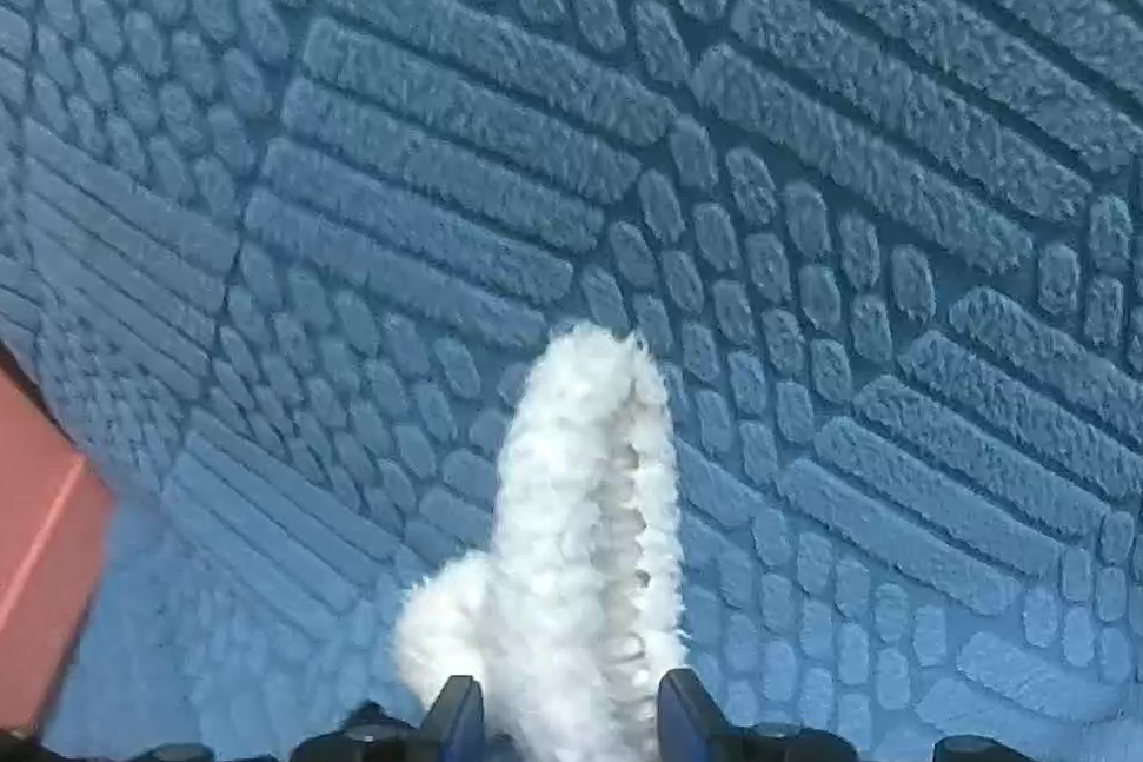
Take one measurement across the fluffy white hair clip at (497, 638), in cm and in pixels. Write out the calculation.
Real span ≈ 5.0 cm
Edge pixels: (393, 650), (679, 619)
Span in the image = √((679 − 393)² + (650 − 619)²) = 288 px
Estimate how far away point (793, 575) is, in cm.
17.7
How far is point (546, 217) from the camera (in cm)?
13.1
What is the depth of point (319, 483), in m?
0.20
